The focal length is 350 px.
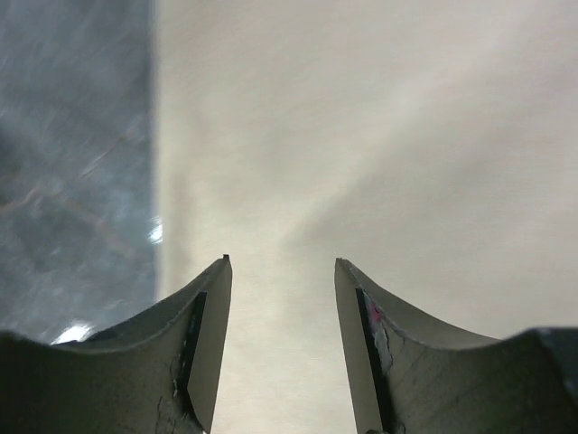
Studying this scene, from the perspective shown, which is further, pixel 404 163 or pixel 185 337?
pixel 404 163

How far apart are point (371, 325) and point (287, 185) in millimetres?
133

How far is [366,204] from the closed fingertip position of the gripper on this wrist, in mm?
80

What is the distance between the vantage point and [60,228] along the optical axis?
0.23 metres

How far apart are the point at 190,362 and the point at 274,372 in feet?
0.53

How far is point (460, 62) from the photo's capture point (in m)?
0.19

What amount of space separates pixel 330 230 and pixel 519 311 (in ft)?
0.40

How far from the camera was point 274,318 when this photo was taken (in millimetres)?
225

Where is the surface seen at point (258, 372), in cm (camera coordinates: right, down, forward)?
(-1.9, 10.2, 23.2)

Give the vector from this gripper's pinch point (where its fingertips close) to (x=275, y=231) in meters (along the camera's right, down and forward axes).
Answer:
(-0.005, -0.012, 0.066)

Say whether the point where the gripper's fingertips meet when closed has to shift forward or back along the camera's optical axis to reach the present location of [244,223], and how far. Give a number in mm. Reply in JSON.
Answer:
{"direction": "forward", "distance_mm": 67}

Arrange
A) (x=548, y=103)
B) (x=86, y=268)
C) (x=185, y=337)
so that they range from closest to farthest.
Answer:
(x=185, y=337) → (x=548, y=103) → (x=86, y=268)

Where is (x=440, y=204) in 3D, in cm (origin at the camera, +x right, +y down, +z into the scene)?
(8.8, -0.7, 20.2)

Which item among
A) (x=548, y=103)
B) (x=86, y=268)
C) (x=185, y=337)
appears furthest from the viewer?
(x=86, y=268)

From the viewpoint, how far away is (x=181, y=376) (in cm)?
7.7

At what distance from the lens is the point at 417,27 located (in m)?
0.19

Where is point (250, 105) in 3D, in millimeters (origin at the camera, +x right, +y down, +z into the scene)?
(-21, -65, 204)

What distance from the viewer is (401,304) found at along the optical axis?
9.4cm

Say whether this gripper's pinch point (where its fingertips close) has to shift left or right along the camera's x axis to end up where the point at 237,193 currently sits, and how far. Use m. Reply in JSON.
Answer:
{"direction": "left", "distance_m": 0.028}

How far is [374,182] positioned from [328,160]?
0.03 metres

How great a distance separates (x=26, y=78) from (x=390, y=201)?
0.24 m

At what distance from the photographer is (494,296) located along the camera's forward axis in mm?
207

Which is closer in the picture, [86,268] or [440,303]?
[440,303]

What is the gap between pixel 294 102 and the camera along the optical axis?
0.660ft

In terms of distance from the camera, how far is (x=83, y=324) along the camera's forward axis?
0.24 m

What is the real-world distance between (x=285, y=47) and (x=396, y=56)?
0.199 ft

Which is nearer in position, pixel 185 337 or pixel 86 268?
pixel 185 337
